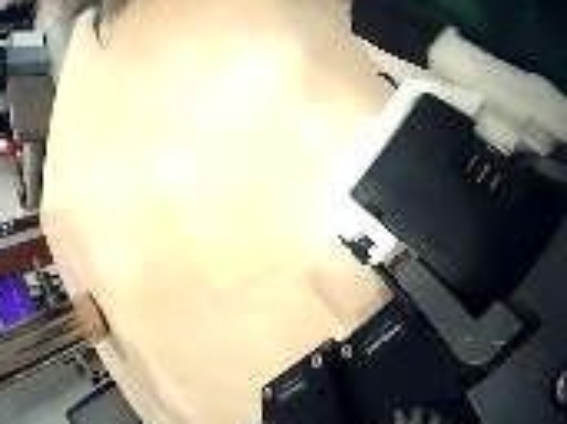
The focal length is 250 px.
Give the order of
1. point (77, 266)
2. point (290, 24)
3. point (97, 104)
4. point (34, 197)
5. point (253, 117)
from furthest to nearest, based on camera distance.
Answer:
point (34, 197)
point (77, 266)
point (97, 104)
point (253, 117)
point (290, 24)

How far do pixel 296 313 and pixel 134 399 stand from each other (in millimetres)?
640

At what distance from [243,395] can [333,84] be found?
23.5 cm

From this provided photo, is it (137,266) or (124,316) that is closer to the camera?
(137,266)

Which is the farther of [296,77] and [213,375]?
[213,375]

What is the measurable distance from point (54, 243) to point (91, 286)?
270mm

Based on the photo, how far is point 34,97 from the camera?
5.454 ft

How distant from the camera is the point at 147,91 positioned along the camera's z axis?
148 millimetres

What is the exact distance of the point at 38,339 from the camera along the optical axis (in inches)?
10.34

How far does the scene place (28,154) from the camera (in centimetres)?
177.1

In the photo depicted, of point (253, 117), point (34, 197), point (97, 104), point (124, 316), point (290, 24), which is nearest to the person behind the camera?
point (290, 24)

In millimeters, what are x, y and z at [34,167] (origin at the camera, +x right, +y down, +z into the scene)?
(-2791, -497, 1960)

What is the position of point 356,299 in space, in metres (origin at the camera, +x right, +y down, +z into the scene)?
(0.035, 0.041, 0.114)

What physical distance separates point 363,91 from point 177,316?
221mm

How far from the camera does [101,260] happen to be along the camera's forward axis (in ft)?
0.927

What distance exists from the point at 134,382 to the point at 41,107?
9.608 feet

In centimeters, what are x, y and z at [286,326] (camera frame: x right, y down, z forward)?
(0.3, 6.6, 14.0)

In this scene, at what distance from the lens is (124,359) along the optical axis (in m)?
0.374

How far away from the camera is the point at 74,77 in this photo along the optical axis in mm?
208

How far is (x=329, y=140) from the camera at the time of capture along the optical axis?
10.2 centimetres

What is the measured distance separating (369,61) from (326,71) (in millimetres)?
18

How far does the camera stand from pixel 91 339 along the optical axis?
0.344 m

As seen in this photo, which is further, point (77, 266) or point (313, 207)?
point (77, 266)
